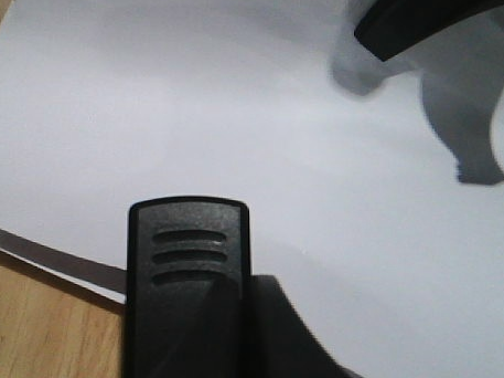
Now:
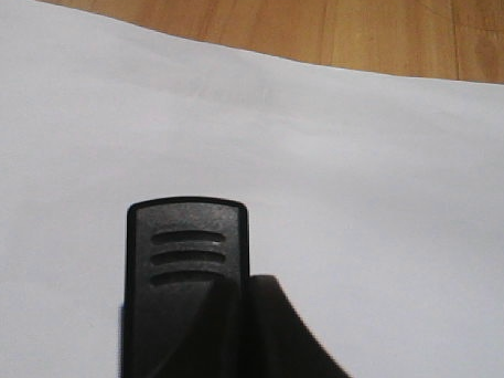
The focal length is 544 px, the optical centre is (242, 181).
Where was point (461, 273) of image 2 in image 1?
[470, 276]
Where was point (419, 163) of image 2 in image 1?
[426, 164]
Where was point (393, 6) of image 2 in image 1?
hidden
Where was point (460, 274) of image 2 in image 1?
[469, 277]
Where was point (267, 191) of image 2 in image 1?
[272, 193]
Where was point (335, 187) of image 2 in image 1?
[341, 189]
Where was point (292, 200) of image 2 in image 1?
[298, 202]
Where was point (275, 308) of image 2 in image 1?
on the gripper
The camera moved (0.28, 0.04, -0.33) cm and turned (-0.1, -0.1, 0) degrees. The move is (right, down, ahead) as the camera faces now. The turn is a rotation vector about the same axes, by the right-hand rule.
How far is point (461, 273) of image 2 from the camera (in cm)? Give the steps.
Same point in image 1: (470, 276)
Lens distortion: small
Without the rotation = (470, 276) rotated by (0.1, 0.1, 0) degrees = (471, 275)
Disparity in x = 471 - 461 = 10 px
Pixels from centre = 471 - 242 = 229 px
Depth = (focal length × move right - pixels from centre × move ahead) / disparity = (544 × 0.28 - 229 × (-0.33)) / 10 = (152.32 - (-75.57)) / 10 = 227.89 / 10 = 22.8 cm
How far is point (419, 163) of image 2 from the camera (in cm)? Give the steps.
Same point in image 1: (426, 164)
Lens distortion: small
Without the rotation = (426, 164) rotated by (0.1, 0.1, 0) degrees = (427, 163)
Disparity in x = 427 - 419 = 8 px, too small to triangulate
Estimated depth ≈ 26.9 cm
